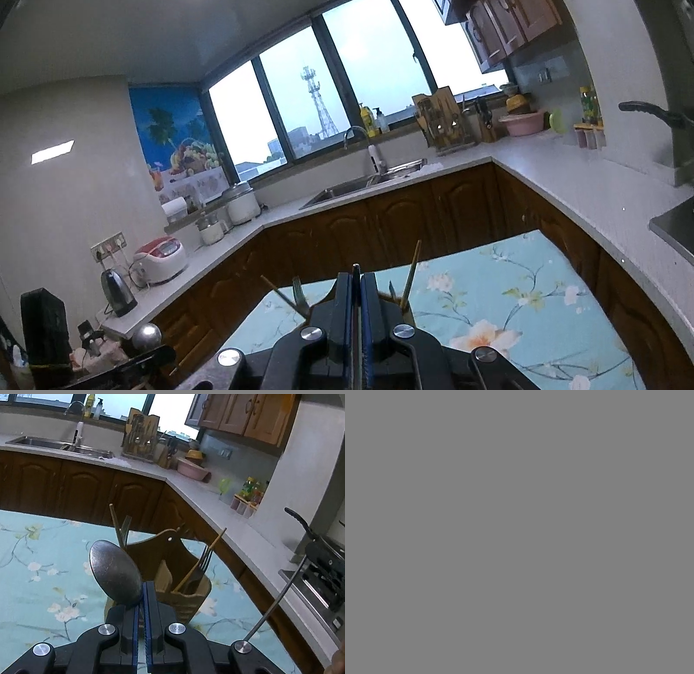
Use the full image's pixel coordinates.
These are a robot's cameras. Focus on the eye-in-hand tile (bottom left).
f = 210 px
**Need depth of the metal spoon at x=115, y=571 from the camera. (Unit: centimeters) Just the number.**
9.9

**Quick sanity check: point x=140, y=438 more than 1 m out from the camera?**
Yes

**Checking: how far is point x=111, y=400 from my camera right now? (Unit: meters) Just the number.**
1.611

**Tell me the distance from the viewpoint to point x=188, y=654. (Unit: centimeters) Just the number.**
6.9

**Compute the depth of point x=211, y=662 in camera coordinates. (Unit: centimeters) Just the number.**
6.5

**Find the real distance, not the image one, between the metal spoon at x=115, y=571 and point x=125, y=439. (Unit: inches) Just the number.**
73.1

